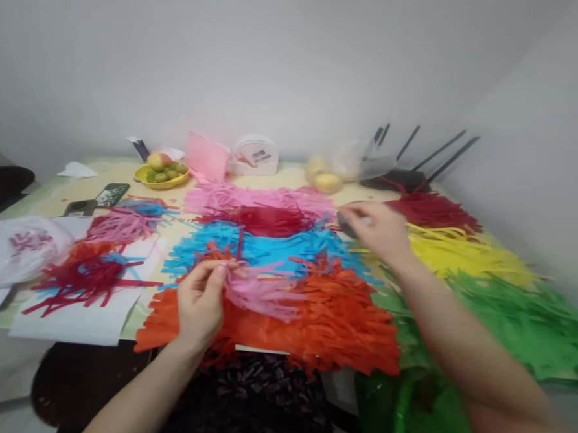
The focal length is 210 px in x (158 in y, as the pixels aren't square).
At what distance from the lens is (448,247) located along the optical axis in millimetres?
576

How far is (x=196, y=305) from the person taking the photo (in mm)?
215

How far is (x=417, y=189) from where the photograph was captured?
793mm

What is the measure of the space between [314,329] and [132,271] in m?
0.416

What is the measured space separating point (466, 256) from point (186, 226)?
0.706 m

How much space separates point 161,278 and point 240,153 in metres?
0.562

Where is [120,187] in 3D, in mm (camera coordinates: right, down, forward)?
(-593, -138, 629)

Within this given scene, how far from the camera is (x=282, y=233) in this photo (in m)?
0.551

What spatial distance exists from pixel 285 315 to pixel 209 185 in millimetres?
569

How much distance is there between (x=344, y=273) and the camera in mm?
471

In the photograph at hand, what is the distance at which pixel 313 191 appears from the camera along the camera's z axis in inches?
28.91

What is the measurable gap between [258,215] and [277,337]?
36.9cm

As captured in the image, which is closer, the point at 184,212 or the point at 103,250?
the point at 103,250

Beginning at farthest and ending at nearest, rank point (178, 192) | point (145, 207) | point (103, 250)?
point (178, 192)
point (145, 207)
point (103, 250)

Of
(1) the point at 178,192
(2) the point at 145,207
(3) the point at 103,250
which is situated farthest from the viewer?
(1) the point at 178,192

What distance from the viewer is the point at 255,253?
1.629 ft

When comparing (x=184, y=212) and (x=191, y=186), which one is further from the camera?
(x=191, y=186)

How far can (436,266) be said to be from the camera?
533 millimetres

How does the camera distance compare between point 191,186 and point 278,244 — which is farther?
point 191,186

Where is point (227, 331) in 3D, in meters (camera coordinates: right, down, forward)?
(-0.108, 0.271, 0.354)

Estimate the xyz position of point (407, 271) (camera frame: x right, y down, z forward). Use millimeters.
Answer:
(153, 98, 311)

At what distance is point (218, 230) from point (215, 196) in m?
0.180

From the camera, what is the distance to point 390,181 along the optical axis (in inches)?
29.93
